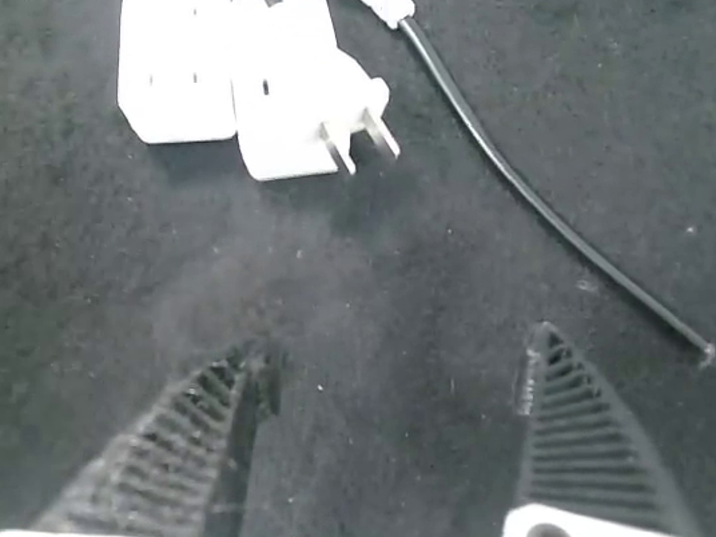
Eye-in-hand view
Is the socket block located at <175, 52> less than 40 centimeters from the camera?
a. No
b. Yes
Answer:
b. Yes
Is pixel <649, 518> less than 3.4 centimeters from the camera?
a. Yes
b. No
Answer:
b. No
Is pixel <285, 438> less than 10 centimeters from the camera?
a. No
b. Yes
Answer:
a. No
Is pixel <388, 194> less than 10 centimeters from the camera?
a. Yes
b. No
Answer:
b. No
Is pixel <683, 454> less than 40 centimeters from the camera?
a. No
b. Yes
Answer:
b. Yes
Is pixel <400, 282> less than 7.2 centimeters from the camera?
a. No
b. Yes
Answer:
a. No
